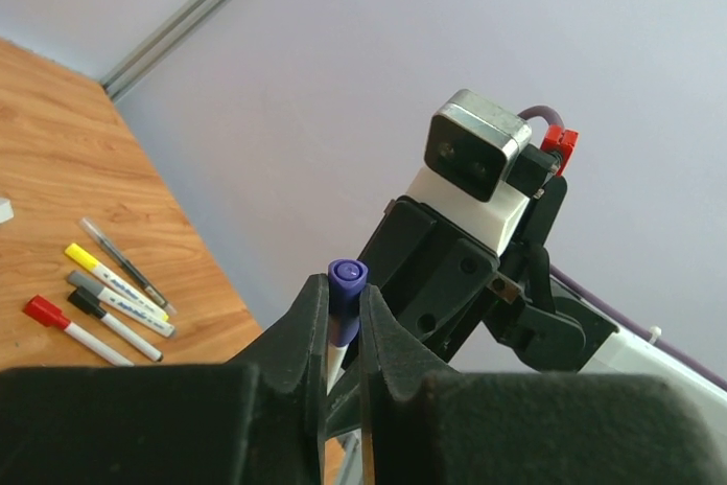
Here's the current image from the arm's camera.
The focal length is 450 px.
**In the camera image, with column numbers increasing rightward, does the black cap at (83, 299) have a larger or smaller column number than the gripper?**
Smaller.

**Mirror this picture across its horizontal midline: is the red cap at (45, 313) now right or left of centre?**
Left.

